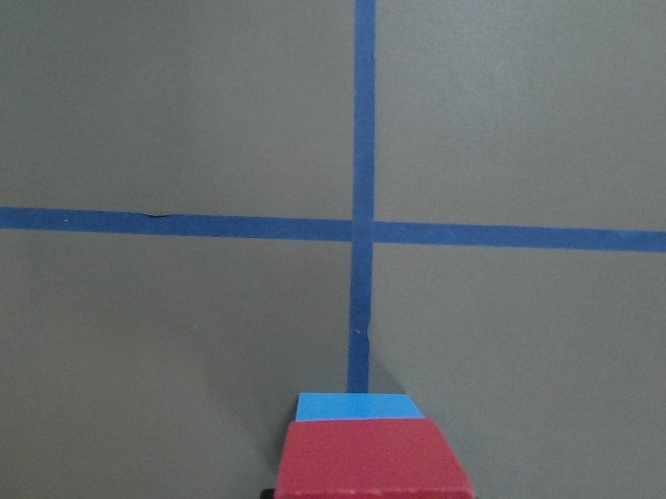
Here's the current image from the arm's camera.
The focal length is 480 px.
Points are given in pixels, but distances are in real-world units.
From the point at x=142, y=99 to the point at x=523, y=478 it is 25.3 centimetres.
The actual distance between the point at x=428, y=474 and the point at x=508, y=309 is close to 11.4 centimetres.
Along the camera's viewing axis, the point at x=508, y=309 is 22.9 centimetres out.
The z-distance from the camera to the point at x=428, y=474 is 13.6 centimetres.
Looking through the camera, the point at x=523, y=478 is about 22.5 centimetres away.
The distance between the lens and the point at x=602, y=135 is 23.4 centimetres.
The actual distance between the point at x=602, y=135 and the point at x=466, y=277 is close to 9.6 centimetres.
